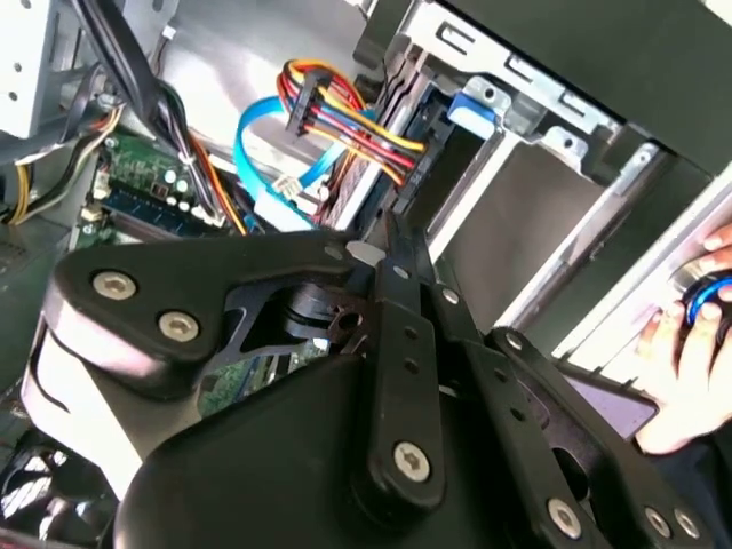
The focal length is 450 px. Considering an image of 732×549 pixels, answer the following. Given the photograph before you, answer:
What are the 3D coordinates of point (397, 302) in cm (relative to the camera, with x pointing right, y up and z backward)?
(0.8, -0.7, -10.5)

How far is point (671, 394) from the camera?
405mm

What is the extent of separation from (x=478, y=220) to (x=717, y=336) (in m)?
0.220

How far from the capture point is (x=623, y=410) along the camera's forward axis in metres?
0.444

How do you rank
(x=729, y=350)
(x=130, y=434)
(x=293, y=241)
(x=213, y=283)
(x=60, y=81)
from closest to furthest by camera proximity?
(x=130, y=434), (x=213, y=283), (x=293, y=241), (x=60, y=81), (x=729, y=350)

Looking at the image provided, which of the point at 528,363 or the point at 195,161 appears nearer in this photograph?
the point at 528,363

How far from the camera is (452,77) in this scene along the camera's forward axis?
15.7 centimetres

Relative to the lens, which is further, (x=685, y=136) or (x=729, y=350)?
(x=729, y=350)

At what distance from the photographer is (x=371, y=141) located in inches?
6.47

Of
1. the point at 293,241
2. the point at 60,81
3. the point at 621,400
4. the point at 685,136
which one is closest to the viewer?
the point at 293,241

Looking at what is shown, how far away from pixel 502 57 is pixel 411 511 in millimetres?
132

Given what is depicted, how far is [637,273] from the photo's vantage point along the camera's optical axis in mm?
379

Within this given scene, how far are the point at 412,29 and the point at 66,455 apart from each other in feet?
1.250

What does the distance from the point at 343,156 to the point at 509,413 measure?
20.7 centimetres

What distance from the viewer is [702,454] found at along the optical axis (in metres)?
0.533

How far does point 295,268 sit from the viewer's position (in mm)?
101

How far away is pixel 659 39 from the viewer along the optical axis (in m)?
0.135

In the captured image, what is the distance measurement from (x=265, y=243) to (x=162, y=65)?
0.254 metres

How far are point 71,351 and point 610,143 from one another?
0.549 ft

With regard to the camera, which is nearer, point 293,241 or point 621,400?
point 293,241

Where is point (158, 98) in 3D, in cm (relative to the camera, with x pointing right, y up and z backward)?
(-10.5, 8.8, -22.8)

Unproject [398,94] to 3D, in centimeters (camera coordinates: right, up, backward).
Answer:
(1.6, 8.2, -20.8)

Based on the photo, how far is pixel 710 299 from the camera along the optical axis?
0.354 meters
